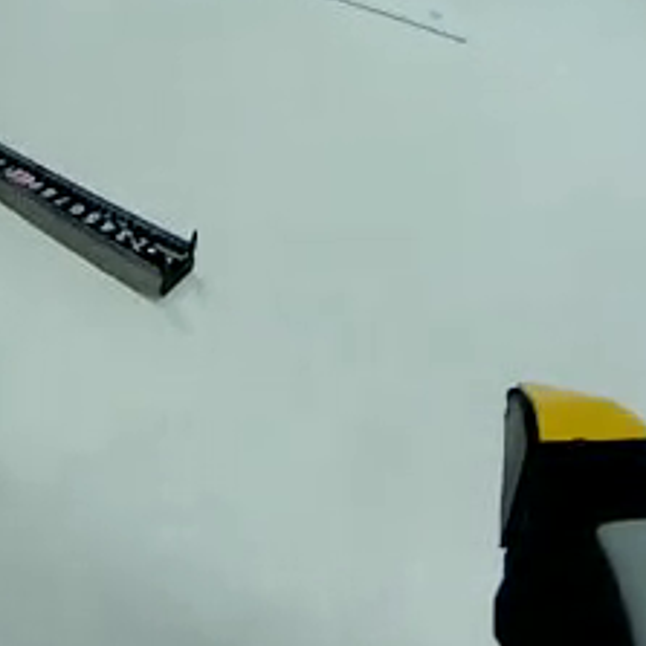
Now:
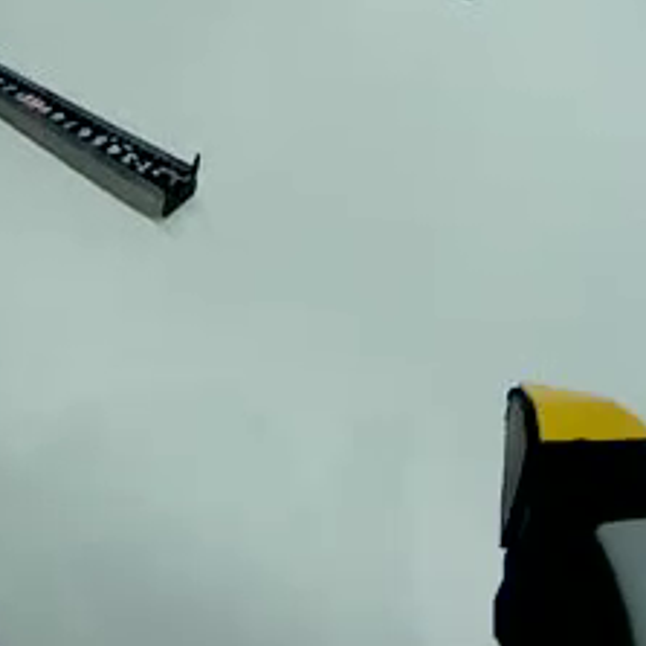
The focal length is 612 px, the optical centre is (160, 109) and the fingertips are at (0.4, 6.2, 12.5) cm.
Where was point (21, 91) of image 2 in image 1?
[11, 165]
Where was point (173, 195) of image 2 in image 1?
[170, 274]
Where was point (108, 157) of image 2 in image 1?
[102, 235]
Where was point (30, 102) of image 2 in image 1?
[20, 178]
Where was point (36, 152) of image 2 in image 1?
[27, 229]
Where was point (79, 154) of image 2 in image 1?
[72, 232]
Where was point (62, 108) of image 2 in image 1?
[53, 183]
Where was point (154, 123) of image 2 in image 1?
[149, 198]
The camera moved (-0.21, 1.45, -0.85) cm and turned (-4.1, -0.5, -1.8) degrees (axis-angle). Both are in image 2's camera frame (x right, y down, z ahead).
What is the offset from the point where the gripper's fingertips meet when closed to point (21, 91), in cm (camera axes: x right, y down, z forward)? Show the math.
In image 1: (11, 165)
Lens distortion: too large to triangulate
Estimated depth ≈ 34.1 cm
Right of the camera ≈ -7.9 cm
Down from the camera ≈ -1.0 cm
From the fingertips = (right, down, depth) - fingertips = (-7.9, -1.0, 34.1) - (0.4, 6.2, 12.5) = (-8.3, -7.2, 21.6) cm
Between the fingers? no
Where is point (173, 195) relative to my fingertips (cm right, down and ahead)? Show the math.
In image 1: (170, 274)
Lens distortion: too large to triangulate
Estimated depth ≈ 28.1 cm
Right of the camera = (x - centre x) * depth / focal length = (173 - 160) * 28.1 / 612 = 0.6 cm
Down from the camera = (y - centre y) * depth / focal length = (195 - 109) * 28.1 / 612 = 3.9 cm
From the fingertips = (right, down, depth) - fingertips = (0.6, 3.9, 28.1) - (0.4, 6.2, 12.5) = (0.2, -2.3, 15.6) cm
Between the fingers? no
